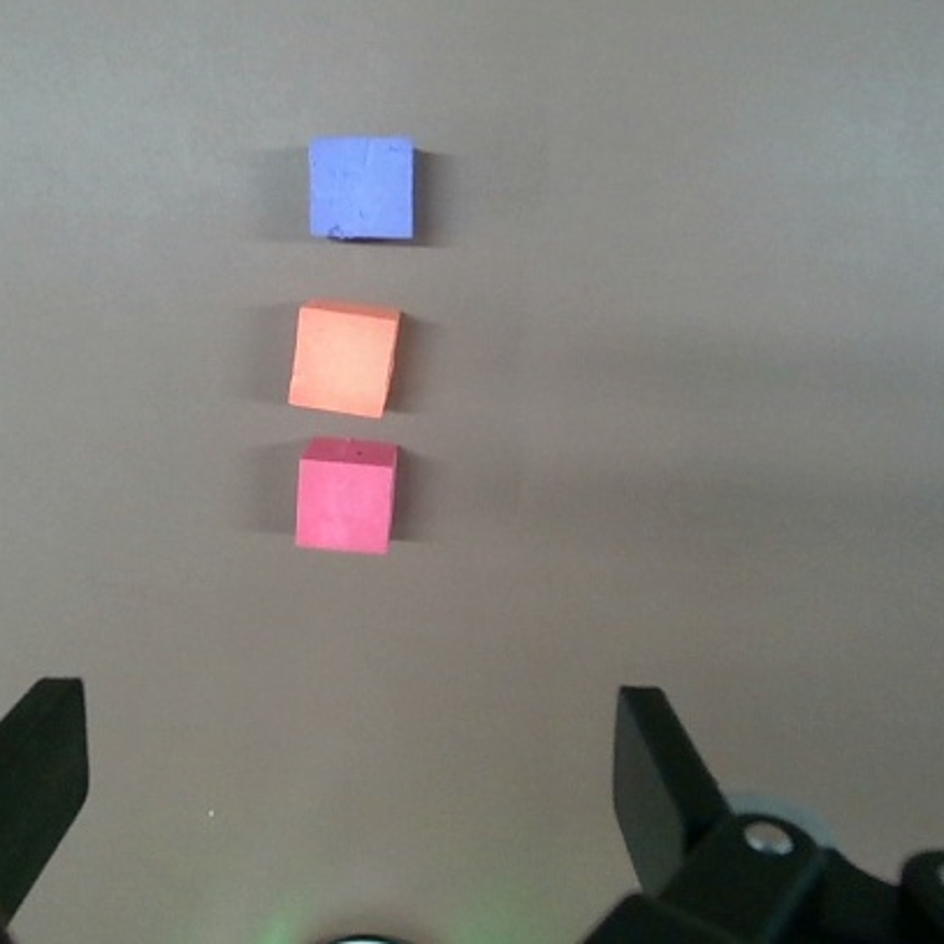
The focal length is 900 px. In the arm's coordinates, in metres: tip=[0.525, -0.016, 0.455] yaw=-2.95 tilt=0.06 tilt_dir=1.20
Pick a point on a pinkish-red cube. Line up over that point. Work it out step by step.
Pinkish-red cube: at (346, 478)
Where the gripper would land: (417, 391)
Offset right in the image ≈ -0.045 m
Offset up in the image ≈ -0.048 m
Image right, in the arm's axes = (cos(yaw), sin(yaw)) = (cos(-2.95), sin(-2.95)) = (-0.982, -0.190)
Image up, in the arm's axes = (-sin(yaw), cos(yaw)) = (0.190, -0.982)
Move = offset right * image right + offset up * image up = -0.045 * (-0.982, -0.190) + (-0.048) * (0.190, -0.982) = (0.035, 0.056) m
Target = tip + move = (0.525, -0.016) + (0.035, 0.056) = (0.560, 0.040) m
Distance to move = sqrt(0.035^2 + 0.056^2) = 0.066 m
Lined up already (within 0.02 m)? 0.066 >= 0.02, so no
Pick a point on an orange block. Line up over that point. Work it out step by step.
Orange block: at (346, 339)
Where the gripper would land: (417, 391)
Offset right in the image ≈ -0.042 m
Offset up in the image ≈ 0.041 m
Image right, in the arm's axes = (cos(yaw), sin(yaw)) = (cos(-2.95), sin(-2.95)) = (-0.982, -0.190)
Image up, in the arm's axes = (-sin(yaw), cos(yaw)) = (0.190, -0.982)
Move = offset right * image right + offset up * image up = -0.042 * (-0.982, -0.190) + 0.041 * (0.190, -0.982) = (0.049, -0.032) m
Target = tip + move = (0.525, -0.016) + (0.049, -0.032) = (0.574, -0.048) m
Distance to move = sqrt(0.049^2 + (-0.032)^2) = 0.059 m
Lined up already (within 0.02 m)? 0.059 >= 0.02, so no
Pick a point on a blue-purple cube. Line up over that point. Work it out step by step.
Blue-purple cube: at (358, 172)
Where the gripper would land: (417, 391)
Offset right in the image ≈ -0.031 m
Offset up in the image ≈ 0.143 m
Image right, in the arm's axes = (cos(yaw), sin(yaw)) = (cos(-2.95), sin(-2.95)) = (-0.982, -0.190)
Image up, in the arm's axes = (-sin(yaw), cos(yaw)) = (0.190, -0.982)
Move = offset right * image right + offset up * image up = -0.031 * (-0.982, -0.190) + 0.143 * (0.190, -0.982) = (0.058, -0.135) m
Target = tip + move = (0.525, -0.016) + (0.058, -0.135) = (0.583, -0.151) m
Distance to move = sqrt(0.058^2 + (-0.135)^2) = 0.147 m
Lined up already (within 0.02 m)? 0.147 >= 0.02, so no
